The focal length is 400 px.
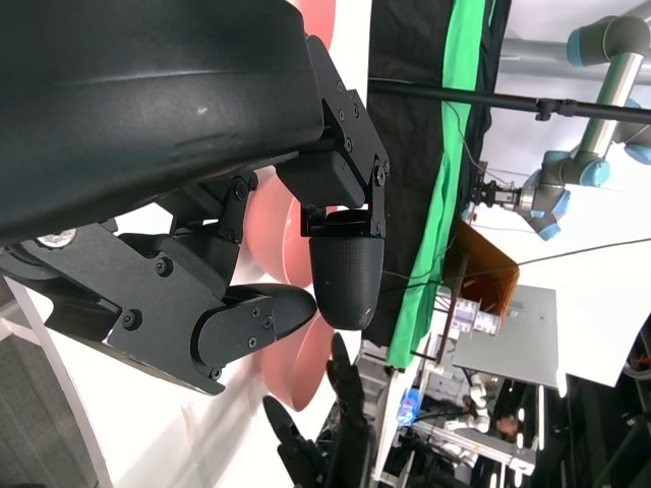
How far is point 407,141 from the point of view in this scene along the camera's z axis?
0.873 meters

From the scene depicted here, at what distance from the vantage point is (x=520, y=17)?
5.059 ft

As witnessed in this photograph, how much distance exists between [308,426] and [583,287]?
6.037ft

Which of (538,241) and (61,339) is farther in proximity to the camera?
(538,241)

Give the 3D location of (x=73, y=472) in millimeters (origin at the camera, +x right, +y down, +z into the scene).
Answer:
(-750, 666, 1163)

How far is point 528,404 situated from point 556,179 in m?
4.774

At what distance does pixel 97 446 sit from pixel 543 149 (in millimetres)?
1975

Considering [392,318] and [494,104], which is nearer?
[494,104]

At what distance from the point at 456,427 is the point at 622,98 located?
2128 mm

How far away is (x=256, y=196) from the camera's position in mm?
368

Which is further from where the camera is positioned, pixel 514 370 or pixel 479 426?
pixel 479 426

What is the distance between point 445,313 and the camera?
140.8 centimetres

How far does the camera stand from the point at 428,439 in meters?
2.686

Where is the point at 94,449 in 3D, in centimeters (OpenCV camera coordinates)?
(-15.5, 13.5, 26.1)

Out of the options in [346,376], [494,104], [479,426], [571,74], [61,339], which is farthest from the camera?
[479,426]

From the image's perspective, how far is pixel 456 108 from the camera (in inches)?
32.99

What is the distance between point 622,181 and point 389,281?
4.498ft

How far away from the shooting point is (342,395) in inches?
14.64

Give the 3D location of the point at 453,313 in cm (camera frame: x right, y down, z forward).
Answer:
(32.7, 18.7, 107.9)

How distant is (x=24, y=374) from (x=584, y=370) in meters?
2.474

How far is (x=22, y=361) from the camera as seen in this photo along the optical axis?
0.957m

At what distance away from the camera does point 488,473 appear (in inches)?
157.17

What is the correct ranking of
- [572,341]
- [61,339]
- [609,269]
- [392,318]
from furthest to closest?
[572,341], [609,269], [392,318], [61,339]
